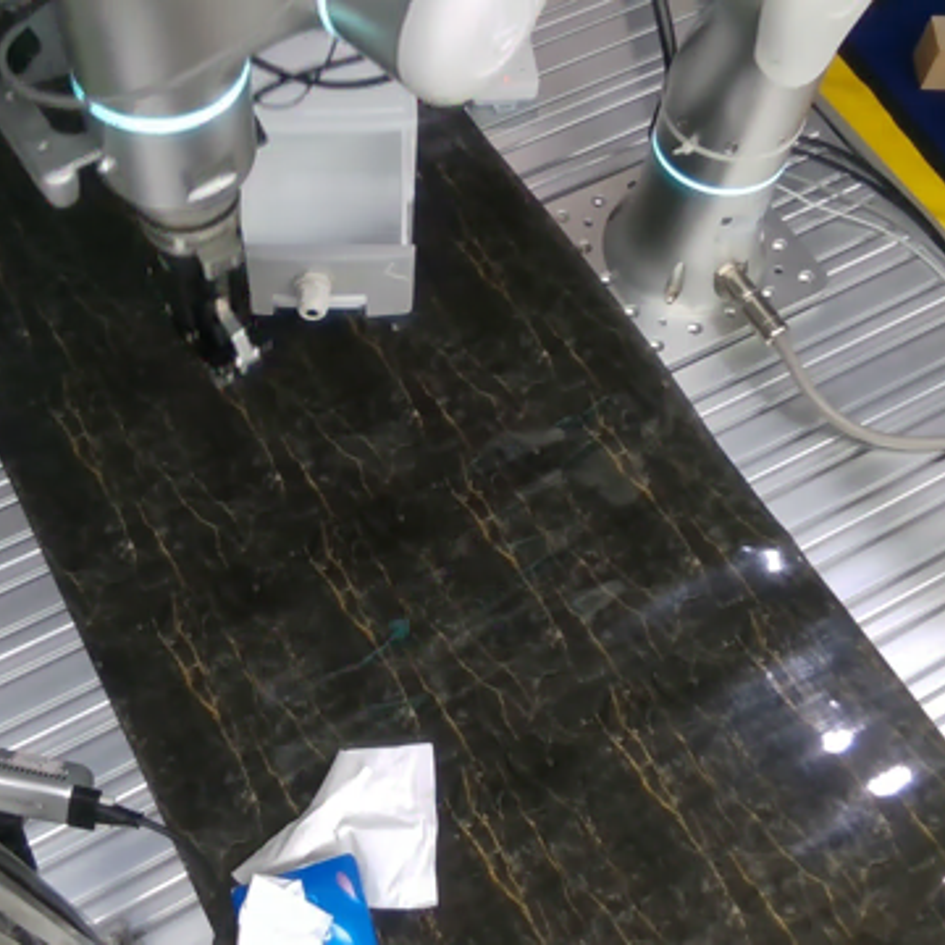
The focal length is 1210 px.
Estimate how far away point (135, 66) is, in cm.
62.5
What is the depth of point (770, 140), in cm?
102.5
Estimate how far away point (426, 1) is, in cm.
59.4
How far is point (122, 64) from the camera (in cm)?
62.4
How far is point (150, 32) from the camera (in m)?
0.607
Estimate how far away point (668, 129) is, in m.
1.071
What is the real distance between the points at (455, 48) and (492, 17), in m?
0.024
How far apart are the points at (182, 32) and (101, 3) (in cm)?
4.3
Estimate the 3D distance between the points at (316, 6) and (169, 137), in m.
0.109
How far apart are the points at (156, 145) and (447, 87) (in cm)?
17.1
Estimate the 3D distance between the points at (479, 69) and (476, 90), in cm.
1.7
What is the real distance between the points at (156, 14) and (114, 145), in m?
0.106
